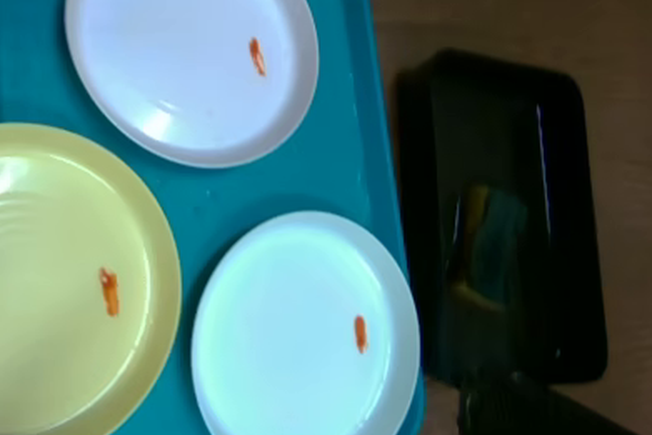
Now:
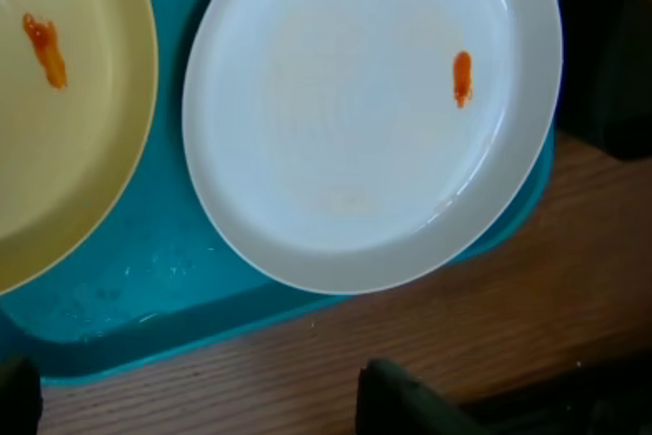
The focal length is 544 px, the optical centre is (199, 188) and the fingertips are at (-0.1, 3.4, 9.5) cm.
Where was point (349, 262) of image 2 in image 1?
out of view
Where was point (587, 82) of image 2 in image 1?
[434, 340]
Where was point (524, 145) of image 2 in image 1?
[404, 382]
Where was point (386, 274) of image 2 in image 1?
out of view
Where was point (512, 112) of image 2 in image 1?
[394, 358]
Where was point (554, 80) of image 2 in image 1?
[415, 338]
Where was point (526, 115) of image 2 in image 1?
[403, 361]
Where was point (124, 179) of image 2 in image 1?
[150, 382]
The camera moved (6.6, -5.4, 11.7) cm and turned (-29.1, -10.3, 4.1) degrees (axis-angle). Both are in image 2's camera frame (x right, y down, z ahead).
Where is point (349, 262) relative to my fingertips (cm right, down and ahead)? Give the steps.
Match in image 1: out of view, so can't triangulate
Depth ≈ 27.7 cm
Right of the camera = (x - centre x) × depth / focal length = (349 - 199) × 27.7 / 544 = 7.6 cm
Down from the camera = (y - centre y) × depth / focal length = (262 - 188) × 27.7 / 544 = 3.8 cm
From the fingertips = (right, down, depth) - fingertips = (7.6, 3.8, 27.7) - (-0.1, 3.4, 9.5) = (7.7, 0.4, 18.2) cm
Between the fingers? no
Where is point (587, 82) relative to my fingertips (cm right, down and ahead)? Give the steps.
Match in image 1: (434, 340)
Lens distortion: small
Corrected for the turn = (434, 340) rotated by (29.1, 10.3, -4.1) degrees = (563, 35)
Disparity in y = 35 - 82 = -47 px
Pixels from centre = 35 - 188 = -153 px
Depth = (focal length × move down - pixels from centre × move ahead) / disparity = (544 × (-5.4) - (-153) × 11.7) / (-47) = (-2937.6 - (-1790.1)) / (-47) = -1147.5 / (-47) = 24.4 cm
Right of the camera ≈ 17.6 cm
Down from the camera ≈ -4.8 cm
From the fingertips = (right, down, depth) - fingertips = (17.6, -4.8, 24.4) - (-0.1, 3.4, 9.5) = (17.7, -8.2, 14.9) cm
Between the fingers? no
